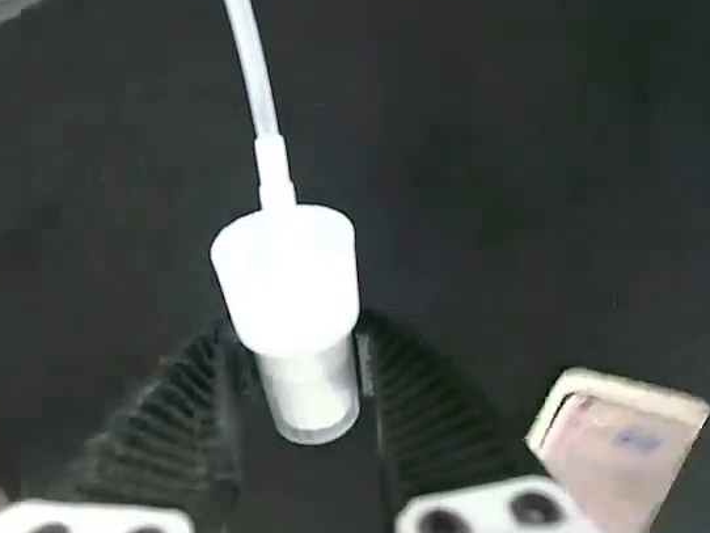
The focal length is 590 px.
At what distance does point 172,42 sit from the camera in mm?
163

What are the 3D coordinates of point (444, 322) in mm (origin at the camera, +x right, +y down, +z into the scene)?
(32, 20, 214)

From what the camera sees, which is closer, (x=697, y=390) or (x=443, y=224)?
(x=443, y=224)

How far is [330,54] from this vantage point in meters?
0.174

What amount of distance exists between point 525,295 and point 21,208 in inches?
6.57

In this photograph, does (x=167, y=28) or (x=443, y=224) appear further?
(x=443, y=224)

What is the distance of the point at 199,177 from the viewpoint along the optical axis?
0.581 ft

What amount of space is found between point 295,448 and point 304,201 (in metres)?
0.091

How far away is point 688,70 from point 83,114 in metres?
0.196

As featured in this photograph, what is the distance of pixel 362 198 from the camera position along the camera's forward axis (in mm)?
192

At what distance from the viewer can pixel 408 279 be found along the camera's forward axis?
0.672 ft

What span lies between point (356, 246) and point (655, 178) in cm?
11.2

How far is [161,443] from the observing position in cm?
9.3

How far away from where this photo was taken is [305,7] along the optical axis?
0.552 ft

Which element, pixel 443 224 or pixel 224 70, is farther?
pixel 443 224

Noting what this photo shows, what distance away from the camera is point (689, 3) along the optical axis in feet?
0.640

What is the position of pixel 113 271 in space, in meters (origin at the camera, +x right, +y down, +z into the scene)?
(-0.074, 0.002, 0.181)
